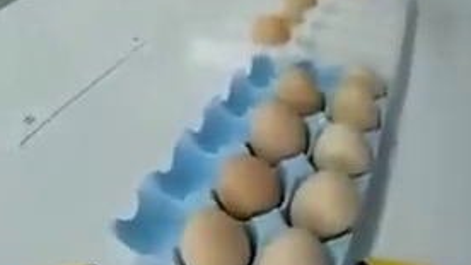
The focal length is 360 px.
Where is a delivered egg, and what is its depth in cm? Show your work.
Location: (248, 190)
Edges: (218, 199), (275, 171)
Size in the image = √((275 - 218)² + (199 - 171)²) = 64 px
Actual size ≈ 4.0 cm
Distance = focal length × actual size / size in the image = 360 × 4.0 / 64 = 22.5 cm
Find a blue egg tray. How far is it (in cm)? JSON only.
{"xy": [171, 194], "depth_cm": 24.5}
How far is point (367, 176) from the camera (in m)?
0.22
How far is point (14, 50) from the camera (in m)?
0.57
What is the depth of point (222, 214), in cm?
20.6
